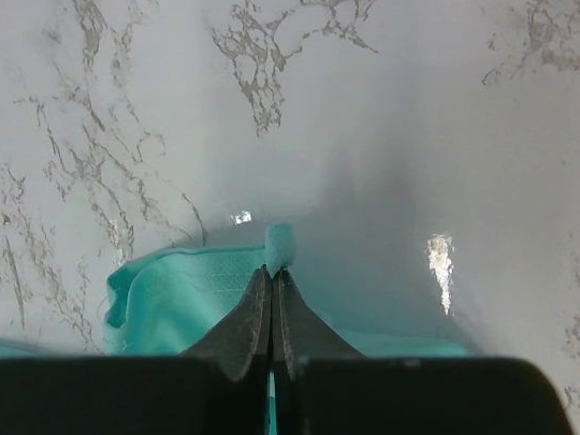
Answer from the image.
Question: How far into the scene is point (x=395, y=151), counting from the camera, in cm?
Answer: I'd estimate 16.7 centimetres.

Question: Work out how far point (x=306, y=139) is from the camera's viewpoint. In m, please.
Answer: It's roughly 0.174 metres from the lens.

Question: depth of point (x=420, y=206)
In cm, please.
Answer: 16.9 centimetres from the camera.

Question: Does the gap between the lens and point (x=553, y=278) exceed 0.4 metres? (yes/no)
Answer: No

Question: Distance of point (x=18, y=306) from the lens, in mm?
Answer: 228 millimetres or so.

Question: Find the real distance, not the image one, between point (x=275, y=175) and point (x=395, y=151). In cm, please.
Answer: Close to 5.0 centimetres.

